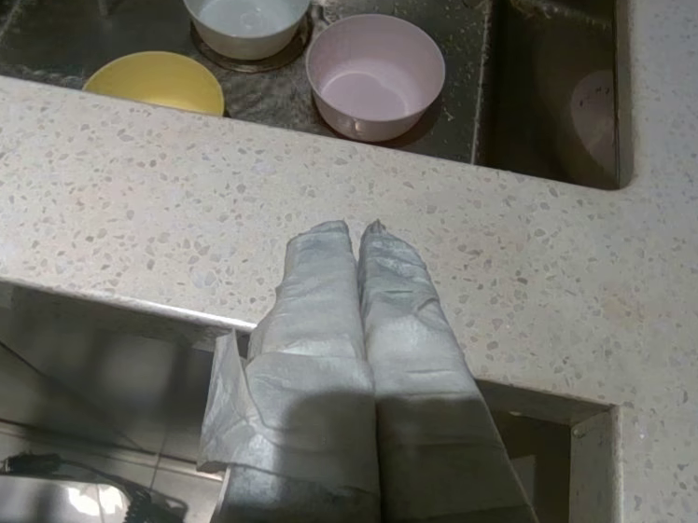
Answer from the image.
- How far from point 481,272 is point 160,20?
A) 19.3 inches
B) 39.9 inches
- A)
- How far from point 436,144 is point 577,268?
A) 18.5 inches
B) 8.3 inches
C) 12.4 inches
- C)
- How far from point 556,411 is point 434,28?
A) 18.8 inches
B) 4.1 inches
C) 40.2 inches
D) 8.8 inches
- A)
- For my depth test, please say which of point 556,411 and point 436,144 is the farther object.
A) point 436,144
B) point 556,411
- A)
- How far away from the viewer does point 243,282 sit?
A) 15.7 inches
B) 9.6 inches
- B)
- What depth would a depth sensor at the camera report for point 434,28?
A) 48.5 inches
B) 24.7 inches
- B)
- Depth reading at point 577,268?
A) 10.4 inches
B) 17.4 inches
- A)
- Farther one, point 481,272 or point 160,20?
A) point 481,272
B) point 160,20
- B)
